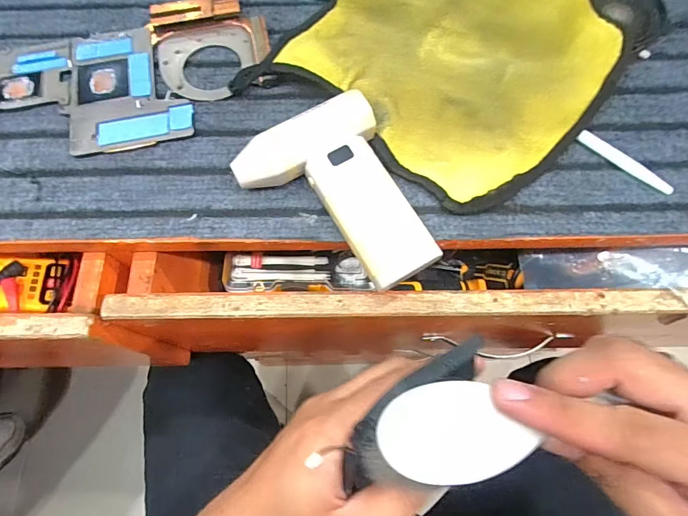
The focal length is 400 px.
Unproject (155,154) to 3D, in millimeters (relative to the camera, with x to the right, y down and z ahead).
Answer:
(-148, -81, 305)

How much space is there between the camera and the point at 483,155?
30.8cm

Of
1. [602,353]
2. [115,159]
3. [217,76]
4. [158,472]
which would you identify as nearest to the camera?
[602,353]

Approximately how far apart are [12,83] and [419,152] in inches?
13.25

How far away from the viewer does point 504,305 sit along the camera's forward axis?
0.28 metres

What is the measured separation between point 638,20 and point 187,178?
0.40 meters

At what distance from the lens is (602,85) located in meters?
0.33

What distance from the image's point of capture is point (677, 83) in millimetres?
339

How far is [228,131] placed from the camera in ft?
1.03

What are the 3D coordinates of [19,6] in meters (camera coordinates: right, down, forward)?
(-0.304, -0.235, 0.358)

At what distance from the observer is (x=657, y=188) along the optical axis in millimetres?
304

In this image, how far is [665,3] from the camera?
1.178ft

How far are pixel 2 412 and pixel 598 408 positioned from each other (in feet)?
4.01

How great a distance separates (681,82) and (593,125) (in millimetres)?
91

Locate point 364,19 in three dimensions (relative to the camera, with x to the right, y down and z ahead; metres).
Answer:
(0.017, -0.210, 0.351)

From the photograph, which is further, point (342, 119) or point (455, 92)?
point (455, 92)

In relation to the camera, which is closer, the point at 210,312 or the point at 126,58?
the point at 210,312

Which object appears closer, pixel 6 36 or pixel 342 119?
pixel 342 119

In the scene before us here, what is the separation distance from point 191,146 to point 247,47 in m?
0.11

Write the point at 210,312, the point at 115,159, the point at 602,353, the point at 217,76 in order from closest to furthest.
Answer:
1. the point at 602,353
2. the point at 210,312
3. the point at 115,159
4. the point at 217,76

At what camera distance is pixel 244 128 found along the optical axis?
1.040 feet

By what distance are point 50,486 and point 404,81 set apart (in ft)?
3.78

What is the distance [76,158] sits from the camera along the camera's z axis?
301mm
